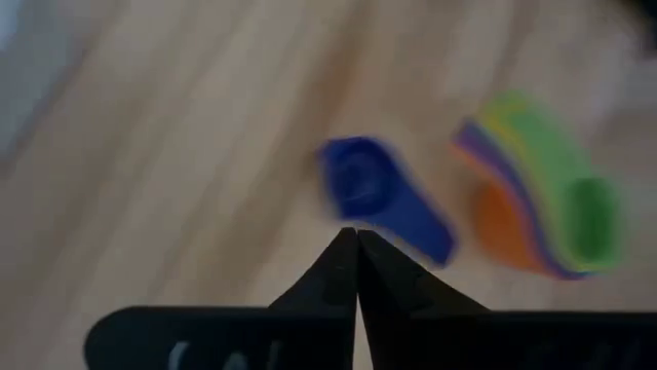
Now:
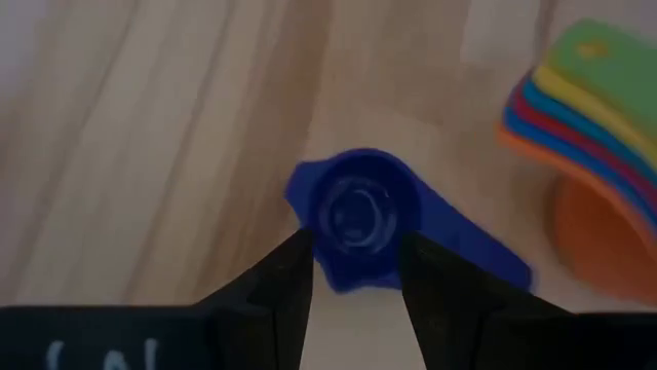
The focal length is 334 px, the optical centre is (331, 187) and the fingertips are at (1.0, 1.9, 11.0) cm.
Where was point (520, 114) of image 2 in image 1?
[468, 135]
